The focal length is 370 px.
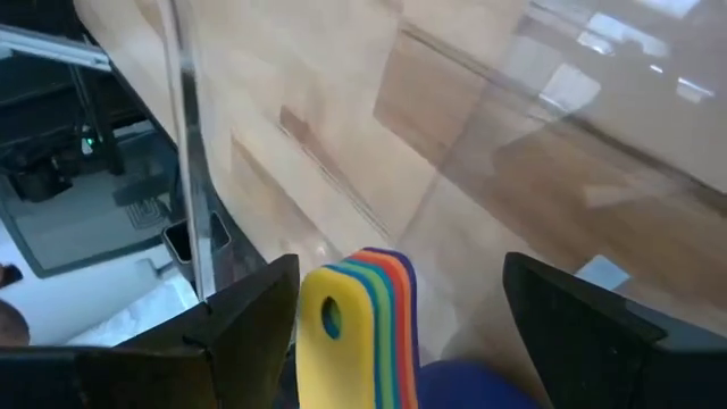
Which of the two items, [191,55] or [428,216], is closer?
[428,216]

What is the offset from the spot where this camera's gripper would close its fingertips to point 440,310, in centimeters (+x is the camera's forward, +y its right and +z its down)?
(5.4, 2.0, 2.8)

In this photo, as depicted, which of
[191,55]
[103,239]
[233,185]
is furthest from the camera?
[103,239]

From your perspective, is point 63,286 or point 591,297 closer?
point 591,297

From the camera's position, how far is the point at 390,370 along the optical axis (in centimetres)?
8.7

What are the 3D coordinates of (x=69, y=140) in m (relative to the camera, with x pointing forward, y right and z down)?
(0.632, -0.519, -0.114)

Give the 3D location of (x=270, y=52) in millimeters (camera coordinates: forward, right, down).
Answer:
(187, -50, -78)

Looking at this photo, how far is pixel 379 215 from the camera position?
0.561 ft

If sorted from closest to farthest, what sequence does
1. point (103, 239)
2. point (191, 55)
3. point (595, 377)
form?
point (595, 377), point (191, 55), point (103, 239)

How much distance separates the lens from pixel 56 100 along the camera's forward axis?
2.388 m

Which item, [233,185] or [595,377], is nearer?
[595,377]

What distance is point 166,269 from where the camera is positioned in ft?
5.315

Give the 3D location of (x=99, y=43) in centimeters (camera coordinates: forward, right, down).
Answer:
(46.3, -34.3, -20.6)

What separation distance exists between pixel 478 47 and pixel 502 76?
11mm

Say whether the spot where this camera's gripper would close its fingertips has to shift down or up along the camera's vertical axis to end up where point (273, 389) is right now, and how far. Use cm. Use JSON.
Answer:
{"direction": "down", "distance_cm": 2.4}

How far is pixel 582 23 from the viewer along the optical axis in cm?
8.8

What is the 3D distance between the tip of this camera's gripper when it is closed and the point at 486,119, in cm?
5.3

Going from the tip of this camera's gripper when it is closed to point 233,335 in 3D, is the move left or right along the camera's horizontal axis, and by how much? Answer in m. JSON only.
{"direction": "left", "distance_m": 0.035}

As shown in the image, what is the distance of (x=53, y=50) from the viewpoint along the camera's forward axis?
45.6cm

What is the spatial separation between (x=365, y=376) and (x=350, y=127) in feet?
0.355

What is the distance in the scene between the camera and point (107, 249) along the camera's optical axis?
1.643 meters

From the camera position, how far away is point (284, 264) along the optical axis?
3.81 inches

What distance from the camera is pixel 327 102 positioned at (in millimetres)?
169

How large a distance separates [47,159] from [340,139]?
67.2 cm

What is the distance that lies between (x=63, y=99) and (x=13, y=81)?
0.311 meters

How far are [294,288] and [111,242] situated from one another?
1930mm

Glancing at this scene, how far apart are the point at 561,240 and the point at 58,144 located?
0.783m
